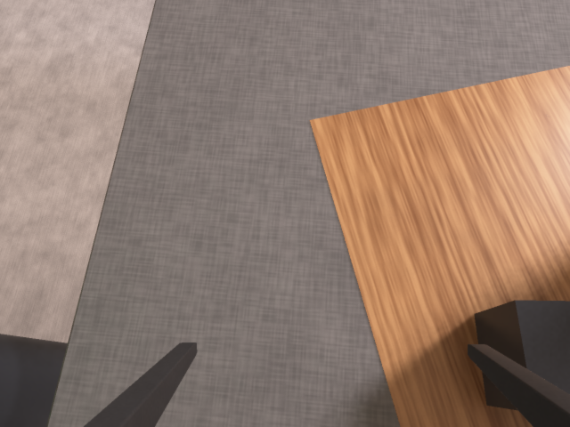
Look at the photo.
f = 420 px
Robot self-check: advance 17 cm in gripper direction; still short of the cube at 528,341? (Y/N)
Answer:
N
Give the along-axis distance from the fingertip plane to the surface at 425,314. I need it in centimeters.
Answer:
14.1 cm
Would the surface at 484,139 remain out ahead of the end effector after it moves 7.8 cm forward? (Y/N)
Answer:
Y
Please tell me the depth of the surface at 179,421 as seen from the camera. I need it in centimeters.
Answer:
26.4 cm
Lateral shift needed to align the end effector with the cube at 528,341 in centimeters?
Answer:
Right 11.0 cm
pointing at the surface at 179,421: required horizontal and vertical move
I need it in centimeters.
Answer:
Left 8.5 cm; down 8.7 cm
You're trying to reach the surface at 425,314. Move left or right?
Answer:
Right
